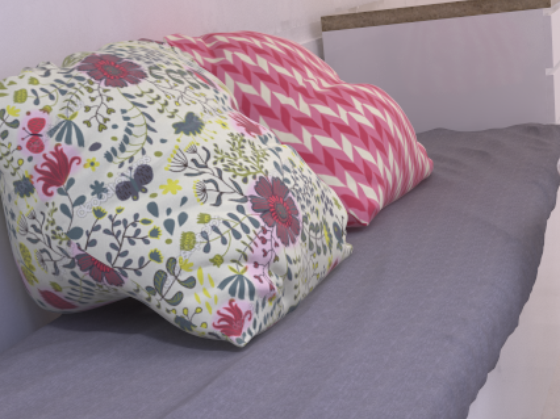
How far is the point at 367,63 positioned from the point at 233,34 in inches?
46.0

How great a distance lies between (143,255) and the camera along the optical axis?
1.66 meters

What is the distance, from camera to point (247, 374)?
1.52 meters

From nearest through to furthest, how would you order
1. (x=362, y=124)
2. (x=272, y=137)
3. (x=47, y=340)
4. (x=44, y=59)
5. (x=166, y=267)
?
(x=166, y=267)
(x=47, y=340)
(x=272, y=137)
(x=44, y=59)
(x=362, y=124)

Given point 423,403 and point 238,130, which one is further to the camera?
point 238,130

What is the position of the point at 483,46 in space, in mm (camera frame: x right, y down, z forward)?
(573, -462, 3458)

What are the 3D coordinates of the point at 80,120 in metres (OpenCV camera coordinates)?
(-0.30, -0.13, 1.73)

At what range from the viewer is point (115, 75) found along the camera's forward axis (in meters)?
1.82

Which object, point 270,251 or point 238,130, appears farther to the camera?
point 238,130

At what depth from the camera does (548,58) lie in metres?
3.41

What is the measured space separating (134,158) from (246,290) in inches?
10.3

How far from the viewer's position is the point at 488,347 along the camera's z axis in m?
1.67

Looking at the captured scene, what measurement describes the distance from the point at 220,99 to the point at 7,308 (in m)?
0.50

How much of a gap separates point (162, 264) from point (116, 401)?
0.24 m

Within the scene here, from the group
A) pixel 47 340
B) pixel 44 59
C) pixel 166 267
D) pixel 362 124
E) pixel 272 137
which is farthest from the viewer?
pixel 362 124

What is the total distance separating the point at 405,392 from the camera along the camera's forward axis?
4.74ft

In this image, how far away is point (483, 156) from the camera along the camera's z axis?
2.97 m

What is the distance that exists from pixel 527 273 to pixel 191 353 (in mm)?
651

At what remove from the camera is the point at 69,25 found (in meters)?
2.16

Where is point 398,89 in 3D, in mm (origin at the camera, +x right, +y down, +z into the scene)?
(348, -353, 3556)

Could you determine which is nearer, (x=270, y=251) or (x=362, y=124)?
(x=270, y=251)

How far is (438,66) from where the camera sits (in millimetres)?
3507

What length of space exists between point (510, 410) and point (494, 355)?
1.47ft
